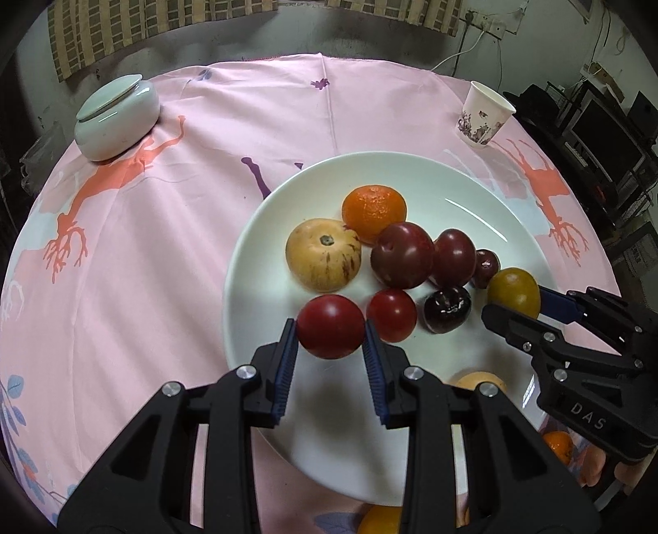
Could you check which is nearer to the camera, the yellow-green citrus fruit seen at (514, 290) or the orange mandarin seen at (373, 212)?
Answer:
The yellow-green citrus fruit
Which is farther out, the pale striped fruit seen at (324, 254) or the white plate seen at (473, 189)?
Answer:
The white plate
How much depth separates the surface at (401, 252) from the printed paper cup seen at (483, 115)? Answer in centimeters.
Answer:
10.5 centimetres
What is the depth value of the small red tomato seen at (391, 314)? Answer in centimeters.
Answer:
13.3 centimetres
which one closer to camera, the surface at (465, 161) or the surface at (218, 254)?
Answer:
The surface at (218, 254)
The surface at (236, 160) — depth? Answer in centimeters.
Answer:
21.4 centimetres
